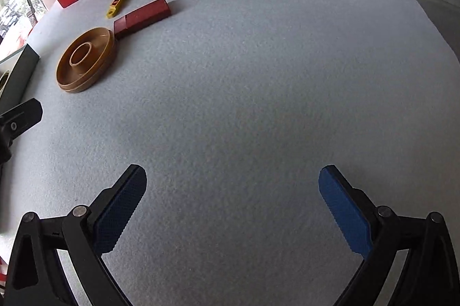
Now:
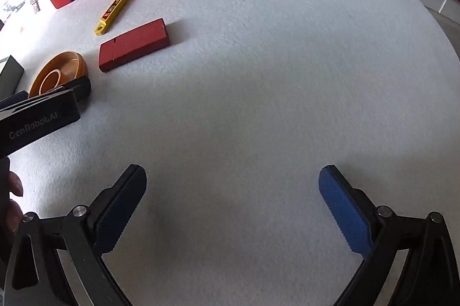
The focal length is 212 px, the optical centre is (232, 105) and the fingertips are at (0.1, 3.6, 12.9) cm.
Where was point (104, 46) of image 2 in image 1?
[117, 22]
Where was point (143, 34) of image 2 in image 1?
[150, 9]
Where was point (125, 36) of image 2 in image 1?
[135, 12]
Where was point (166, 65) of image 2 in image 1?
[167, 39]
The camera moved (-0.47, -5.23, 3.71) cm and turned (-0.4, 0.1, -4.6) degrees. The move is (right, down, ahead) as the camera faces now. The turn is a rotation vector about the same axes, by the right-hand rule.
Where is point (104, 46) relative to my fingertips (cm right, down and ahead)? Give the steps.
Match in image 1: (117, 22)
Lens distortion: too large to triangulate
Estimated depth ≈ 16.7 cm
Right of the camera ≈ -12.1 cm
Down from the camera ≈ -5.6 cm
From the fingertips = (right, down, depth) − fingertips = (-12.1, -5.6, 16.7) − (0.1, 3.6, 12.9) = (-12.2, -9.2, 3.8) cm
Between the fingers? no
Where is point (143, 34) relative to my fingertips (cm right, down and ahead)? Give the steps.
Match in image 1: (150, 9)
Lens distortion: too large to triangulate
Estimated depth ≈ 16.9 cm
Right of the camera ≈ -7.9 cm
Down from the camera ≈ -6.4 cm
From the fingertips = (right, down, depth) − fingertips = (-7.9, -6.4, 16.9) − (0.1, 3.6, 12.9) = (-8.0, -10.0, 4.0) cm
Between the fingers? no
